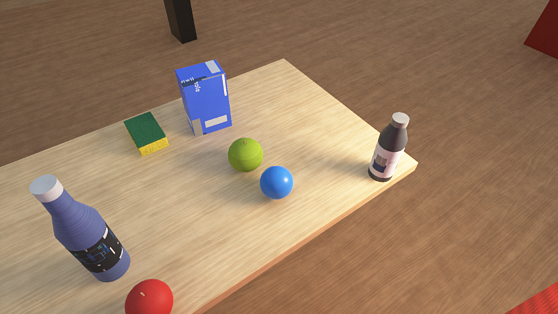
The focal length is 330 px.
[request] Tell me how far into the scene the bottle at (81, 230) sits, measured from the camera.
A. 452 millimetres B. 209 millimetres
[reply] A
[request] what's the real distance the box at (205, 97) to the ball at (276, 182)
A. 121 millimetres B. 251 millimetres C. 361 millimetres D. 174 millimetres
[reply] B
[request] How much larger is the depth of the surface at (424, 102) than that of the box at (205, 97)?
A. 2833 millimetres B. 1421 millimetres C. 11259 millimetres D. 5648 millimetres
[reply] B
